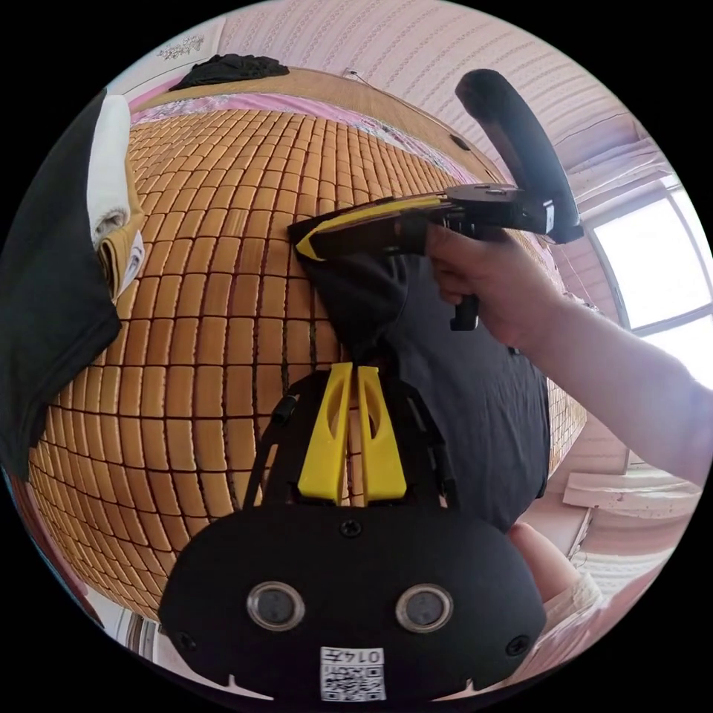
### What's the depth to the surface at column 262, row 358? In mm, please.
171 millimetres

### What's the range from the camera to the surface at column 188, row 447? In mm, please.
128 millimetres

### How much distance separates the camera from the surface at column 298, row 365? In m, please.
0.185 metres

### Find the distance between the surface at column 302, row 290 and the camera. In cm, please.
19.7 centimetres

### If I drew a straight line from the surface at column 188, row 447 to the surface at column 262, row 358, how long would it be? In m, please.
0.101 metres

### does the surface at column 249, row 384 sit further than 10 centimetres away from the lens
yes

